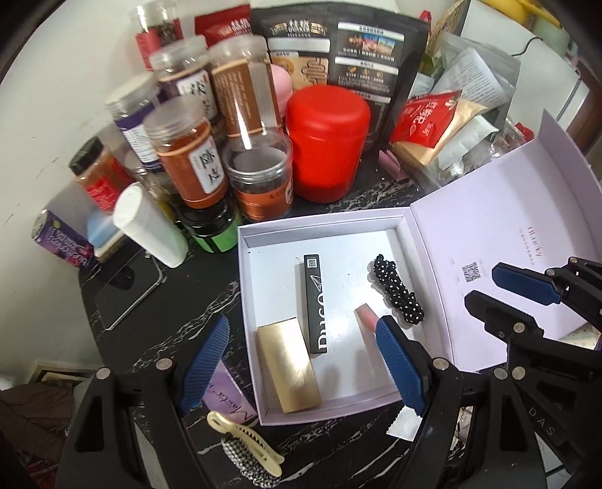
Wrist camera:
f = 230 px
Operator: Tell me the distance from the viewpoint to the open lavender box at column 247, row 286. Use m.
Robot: 0.255 m
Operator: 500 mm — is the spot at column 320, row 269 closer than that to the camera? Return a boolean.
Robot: true
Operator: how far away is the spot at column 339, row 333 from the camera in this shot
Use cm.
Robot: 26.7 cm
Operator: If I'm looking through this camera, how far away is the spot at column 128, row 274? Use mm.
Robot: 289 mm
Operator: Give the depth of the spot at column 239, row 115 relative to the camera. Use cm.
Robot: 18.2 cm
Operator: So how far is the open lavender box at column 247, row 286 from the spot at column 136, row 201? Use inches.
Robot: 6.2 in
